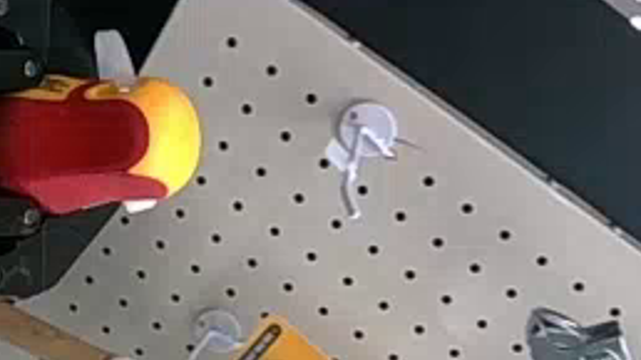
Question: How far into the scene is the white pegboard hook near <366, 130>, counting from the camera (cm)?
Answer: 31.9

